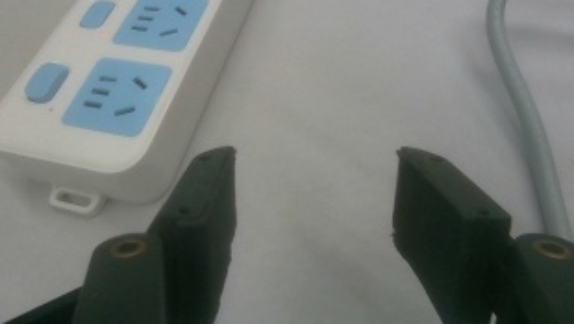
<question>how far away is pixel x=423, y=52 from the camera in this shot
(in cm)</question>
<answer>19.0cm.</answer>
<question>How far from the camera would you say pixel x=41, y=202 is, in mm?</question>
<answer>166mm.</answer>
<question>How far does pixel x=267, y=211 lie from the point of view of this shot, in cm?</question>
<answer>15.7cm.</answer>
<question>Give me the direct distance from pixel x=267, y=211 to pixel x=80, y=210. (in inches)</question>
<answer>2.9in.</answer>
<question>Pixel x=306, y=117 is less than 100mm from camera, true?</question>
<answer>No.</answer>
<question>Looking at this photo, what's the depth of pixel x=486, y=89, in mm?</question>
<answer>178mm.</answer>
